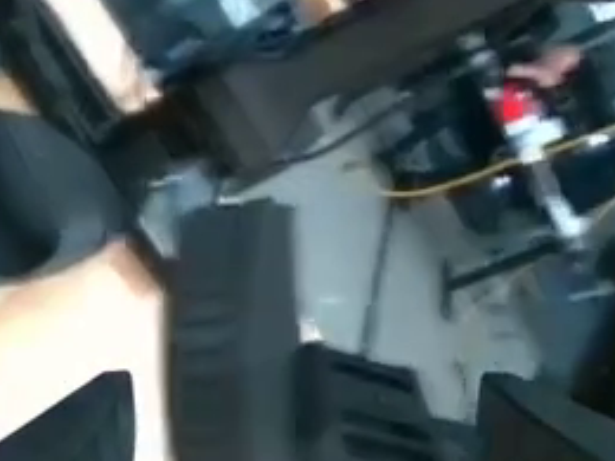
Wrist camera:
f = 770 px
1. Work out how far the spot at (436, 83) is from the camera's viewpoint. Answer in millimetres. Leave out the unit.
4476
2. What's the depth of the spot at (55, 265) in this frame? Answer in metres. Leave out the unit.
0.430
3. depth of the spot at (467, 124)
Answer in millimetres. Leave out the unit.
4497
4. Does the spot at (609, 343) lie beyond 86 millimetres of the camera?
yes
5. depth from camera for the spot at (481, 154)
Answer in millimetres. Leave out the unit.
4501
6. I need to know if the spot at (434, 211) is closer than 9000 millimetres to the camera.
yes
